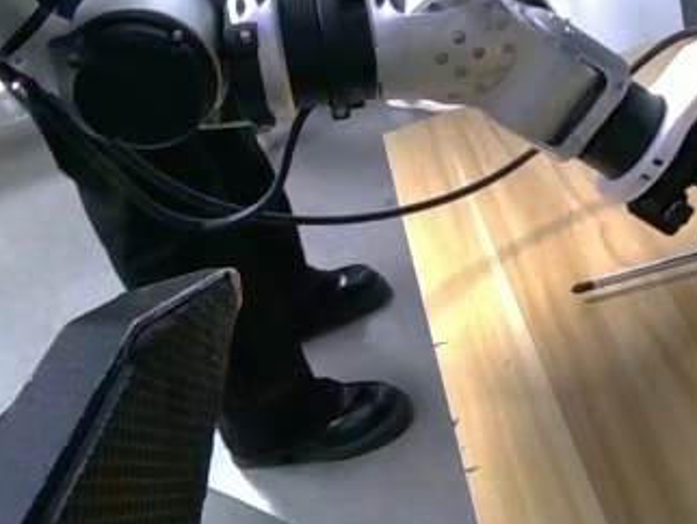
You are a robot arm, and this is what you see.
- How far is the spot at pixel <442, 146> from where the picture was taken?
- I'd say 69.2 cm.
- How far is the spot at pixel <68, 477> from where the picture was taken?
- I'd say 6.6 cm.
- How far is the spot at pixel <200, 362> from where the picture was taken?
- I'd say 9.4 cm.
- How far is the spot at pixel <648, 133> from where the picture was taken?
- I'd say 41.3 cm.
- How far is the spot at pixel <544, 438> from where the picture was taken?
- I'd say 40.8 cm.
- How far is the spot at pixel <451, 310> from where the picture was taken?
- I'd say 51.4 cm.
